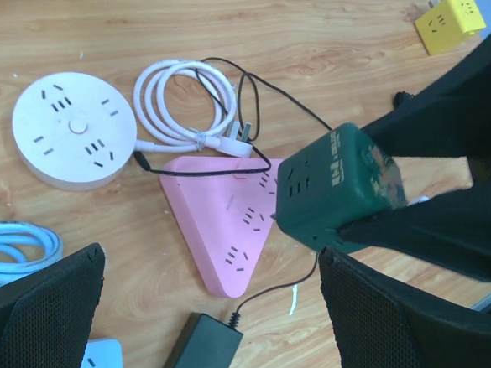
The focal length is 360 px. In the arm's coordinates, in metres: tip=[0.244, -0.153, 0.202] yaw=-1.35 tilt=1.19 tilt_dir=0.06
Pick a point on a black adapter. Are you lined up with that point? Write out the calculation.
Black adapter: at (197, 364)
Going straight down, the gripper lands at: (132, 282)
Offset right in the image ≈ 0.054 m
Offset up in the image ≈ -0.065 m
Image right, in the arm's axes = (cos(yaw), sin(yaw)) = (cos(-1.35), sin(-1.35)) = (0.219, -0.976)
Image up, in the arm's axes = (-sin(yaw), cos(yaw)) = (0.976, 0.219)
Move = offset right · image right + offset up · image up = 0.054 · (0.219, -0.976) + (-0.065) · (0.976, 0.219) = (-0.052, -0.067) m
Target = tip + move = (0.244, -0.153) + (-0.052, -0.067) = (0.192, -0.220) m
Distance to move = √((-0.052)² + (-0.067)²) = 0.085 m
Lined up (within 0.02 m)? 0.085 ≥ 0.02, so no
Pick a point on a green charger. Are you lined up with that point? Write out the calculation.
Green charger: at (341, 176)
Going straight down, the gripper lands at: (132, 282)
Offset right in the image ≈ 0.075 m
Offset up in the image ≈ 0.045 m
Image right, in the arm's axes = (cos(yaw), sin(yaw)) = (cos(-1.35), sin(-1.35)) = (0.219, -0.976)
Image up, in the arm's axes = (-sin(yaw), cos(yaw)) = (0.976, 0.219)
Move = offset right · image right + offset up · image up = 0.075 · (0.219, -0.976) + 0.045 · (0.976, 0.219) = (0.060, -0.063) m
Target = tip + move = (0.244, -0.153) + (0.060, -0.063) = (0.304, -0.216) m
Distance to move = √(0.060² + (-0.063)²) = 0.087 m
Lined up (within 0.02 m)? 0.087 ≥ 0.02, so no
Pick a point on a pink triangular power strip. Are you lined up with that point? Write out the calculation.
Pink triangular power strip: at (222, 204)
Going straight down, the gripper lands at: (132, 282)
Offset right in the image ≈ 0.069 m
Offset up in the image ≈ 0.069 m
Image right, in the arm's axes = (cos(yaw), sin(yaw)) = (cos(-1.35), sin(-1.35)) = (0.219, -0.976)
Image up, in the arm's axes = (-sin(yaw), cos(yaw)) = (0.976, 0.219)
Move = offset right · image right + offset up · image up = 0.069 · (0.219, -0.976) + 0.069 · (0.976, 0.219) = (0.082, -0.052) m
Target = tip + move = (0.244, -0.153) + (0.082, -0.052) = (0.326, -0.205) m
Distance to move = √(0.082² + (-0.052)²) = 0.097 m
Lined up (within 0.02 m)? 0.097 ≥ 0.02, so no
